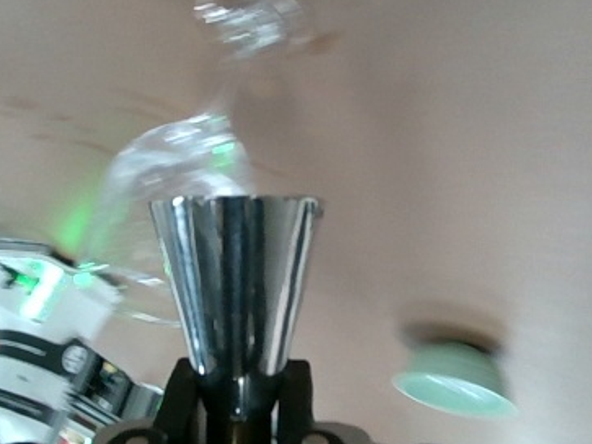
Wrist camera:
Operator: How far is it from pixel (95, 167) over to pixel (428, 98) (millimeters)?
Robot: ~359 mm
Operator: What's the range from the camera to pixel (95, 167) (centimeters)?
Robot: Estimated at 62.8 cm.
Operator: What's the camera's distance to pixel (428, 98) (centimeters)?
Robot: It's roughly 41.8 cm from the lens.
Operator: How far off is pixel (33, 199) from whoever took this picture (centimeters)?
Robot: Maybe 74.2 cm.
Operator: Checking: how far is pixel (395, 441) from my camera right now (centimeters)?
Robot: It's 134.7 cm away.
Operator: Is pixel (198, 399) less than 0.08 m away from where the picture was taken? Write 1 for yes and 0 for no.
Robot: 0
